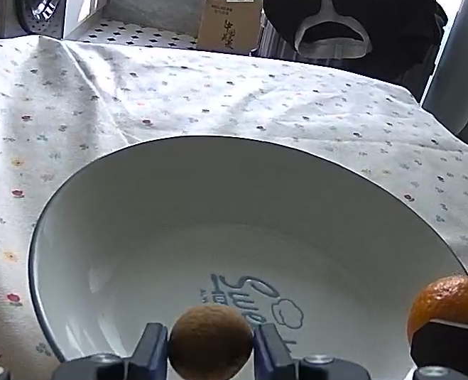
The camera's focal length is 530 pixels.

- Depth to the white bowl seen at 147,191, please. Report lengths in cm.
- approx. 26.9 centimetres
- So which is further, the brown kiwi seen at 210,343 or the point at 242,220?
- the point at 242,220
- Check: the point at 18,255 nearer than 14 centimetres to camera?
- nope
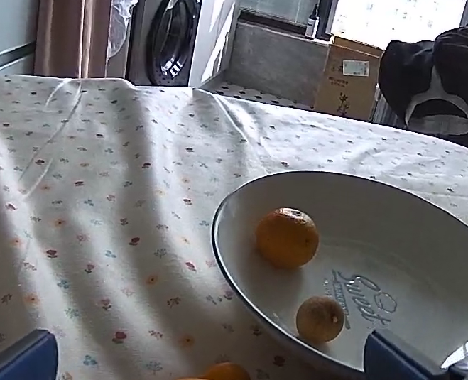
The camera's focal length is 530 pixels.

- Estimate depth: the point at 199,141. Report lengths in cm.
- approx. 49.4 centimetres
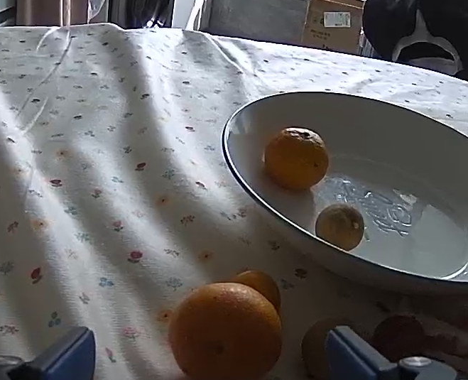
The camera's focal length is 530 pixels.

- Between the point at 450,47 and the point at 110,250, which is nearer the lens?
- the point at 110,250
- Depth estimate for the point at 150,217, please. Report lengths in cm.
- approx. 29.1 centimetres
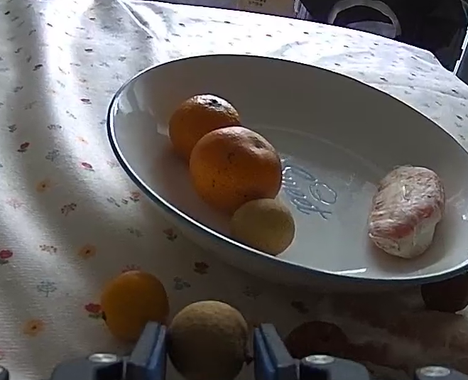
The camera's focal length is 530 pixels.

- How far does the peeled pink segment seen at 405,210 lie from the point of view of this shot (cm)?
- approx. 25.6 centimetres
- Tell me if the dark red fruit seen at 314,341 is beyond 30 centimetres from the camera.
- nope
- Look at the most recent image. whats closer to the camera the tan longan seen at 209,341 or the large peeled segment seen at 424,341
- the tan longan
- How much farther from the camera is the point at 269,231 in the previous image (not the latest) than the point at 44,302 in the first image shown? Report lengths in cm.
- 11.5 centimetres
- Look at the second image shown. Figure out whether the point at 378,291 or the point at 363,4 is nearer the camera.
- the point at 378,291
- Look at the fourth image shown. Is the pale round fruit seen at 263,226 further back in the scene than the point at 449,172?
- nope
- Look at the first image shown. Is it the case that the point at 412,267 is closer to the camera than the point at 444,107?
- yep
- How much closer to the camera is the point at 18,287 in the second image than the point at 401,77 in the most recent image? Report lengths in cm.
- 23.2 centimetres
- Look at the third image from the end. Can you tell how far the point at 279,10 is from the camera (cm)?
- approx. 296.6 centimetres
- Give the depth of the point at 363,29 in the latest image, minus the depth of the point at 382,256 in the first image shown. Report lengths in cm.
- 96.6 centimetres
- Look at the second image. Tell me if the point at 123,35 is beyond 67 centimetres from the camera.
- yep
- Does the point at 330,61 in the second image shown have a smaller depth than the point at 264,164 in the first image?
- nope
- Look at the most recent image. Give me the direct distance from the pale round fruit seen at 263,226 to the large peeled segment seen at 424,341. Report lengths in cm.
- approx. 8.4 centimetres
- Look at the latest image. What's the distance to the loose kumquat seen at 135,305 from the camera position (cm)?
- approx. 18.3 centimetres
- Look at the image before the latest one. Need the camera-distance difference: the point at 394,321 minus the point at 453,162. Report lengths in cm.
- approx. -13.3 centimetres
